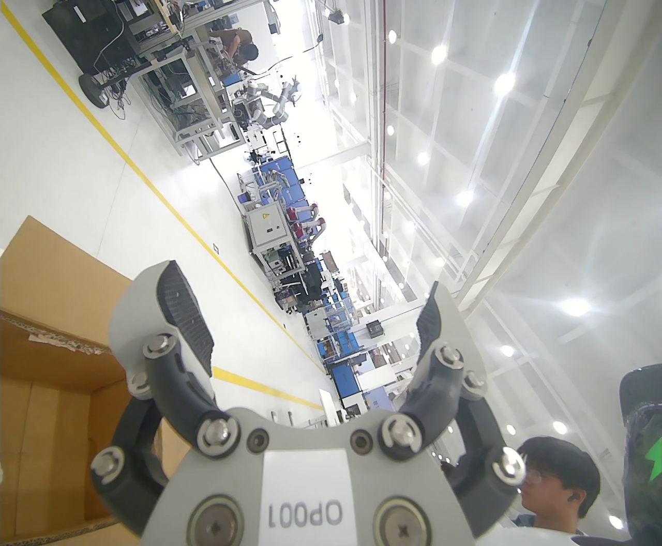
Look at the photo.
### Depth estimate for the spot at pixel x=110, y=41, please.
Around 1637 millimetres

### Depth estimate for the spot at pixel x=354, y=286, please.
Around 9286 millimetres

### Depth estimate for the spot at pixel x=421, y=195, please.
Around 8001 millimetres

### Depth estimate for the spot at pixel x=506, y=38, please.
Around 4085 millimetres

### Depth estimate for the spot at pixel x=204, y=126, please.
Around 3310 millimetres

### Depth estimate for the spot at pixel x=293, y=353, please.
Around 5208 millimetres

